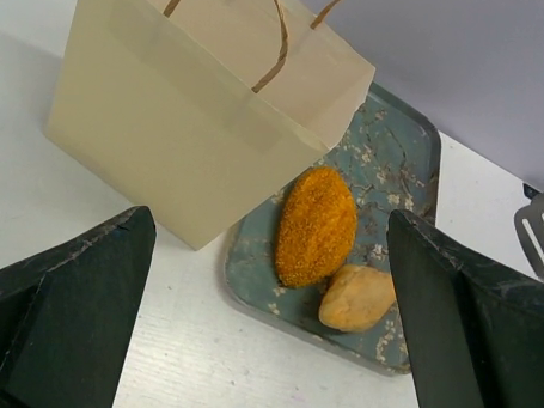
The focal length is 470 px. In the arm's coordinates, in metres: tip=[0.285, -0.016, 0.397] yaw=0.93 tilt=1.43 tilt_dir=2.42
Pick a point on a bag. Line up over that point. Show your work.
Bag: pixel (178, 104)
Going straight down, the gripper lands at: (65, 358)
Gap right in the picture ~ 0.014 m
Gap up in the picture ~ 0.167 m
Picture right, in the arm's axes = (cos(yaw), sin(yaw)) = (cos(0.93), sin(0.93)) = (0.598, 0.802)
Picture up, in the arm's axes = (-sin(yaw), cos(yaw)) = (-0.802, 0.598)
Move = gap right * picture right + gap up * picture up = 0.014 * (0.598, 0.802) + 0.167 * (-0.802, 0.598) = (-0.126, 0.111) m
Goal = tip + move = (0.285, -0.016) + (-0.126, 0.111) = (0.159, 0.095) m
Distance to move = sqrt((-0.126)**2 + 0.111**2) = 0.168 m
Lined up before moving (within 0.02 m)? 0.168 >= 0.02, so no
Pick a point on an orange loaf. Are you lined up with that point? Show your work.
Orange loaf: pixel (319, 221)
Going straight down, the gripper lands at: (65, 358)
Gap right in the picture ~ 0.244 m
Gap up in the picture ~ 0.168 m
Picture right, in the arm's axes = (cos(yaw), sin(yaw)) = (cos(0.93), sin(0.93)) = (0.598, 0.802)
Picture up, in the arm's axes = (-sin(yaw), cos(yaw)) = (-0.802, 0.598)
Move = gap right * picture right + gap up * picture up = 0.244 * (0.598, 0.802) + 0.168 * (-0.802, 0.598) = (0.011, 0.296) m
Goal = tip + move = (0.285, -0.016) + (0.011, 0.296) = (0.296, 0.280) m
Distance to move = sqrt(0.011**2 + 0.296**2) = 0.296 m
Lined up (within 0.02 m)? 0.296 >= 0.02, so no
